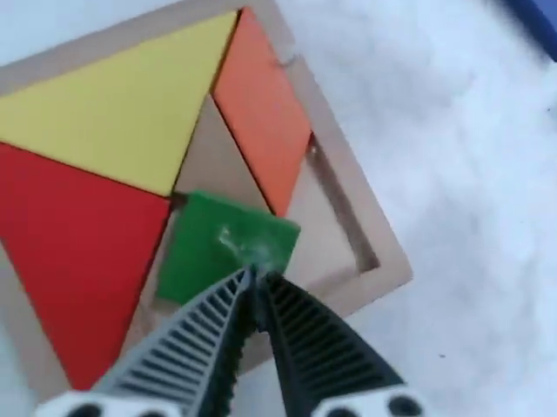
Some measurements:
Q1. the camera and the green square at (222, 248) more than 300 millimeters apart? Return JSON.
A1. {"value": false}

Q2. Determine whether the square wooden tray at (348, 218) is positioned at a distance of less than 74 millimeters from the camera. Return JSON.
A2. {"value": false}

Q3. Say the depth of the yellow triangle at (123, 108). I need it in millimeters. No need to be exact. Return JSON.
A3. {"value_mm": 123}

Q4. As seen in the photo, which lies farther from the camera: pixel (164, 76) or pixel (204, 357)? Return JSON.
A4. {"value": "pixel (164, 76)"}

